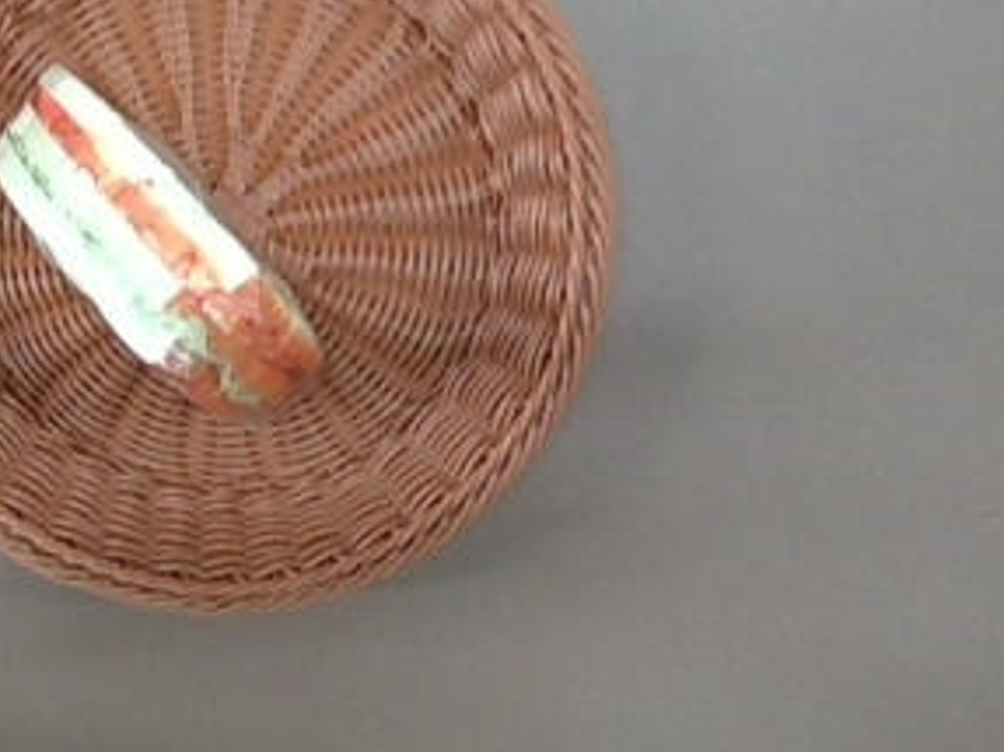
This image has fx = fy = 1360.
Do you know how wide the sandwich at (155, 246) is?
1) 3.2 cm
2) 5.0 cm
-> 2)
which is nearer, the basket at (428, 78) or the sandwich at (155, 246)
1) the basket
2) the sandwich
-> 2)
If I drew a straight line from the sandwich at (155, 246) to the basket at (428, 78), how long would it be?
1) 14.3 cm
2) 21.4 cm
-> 1)
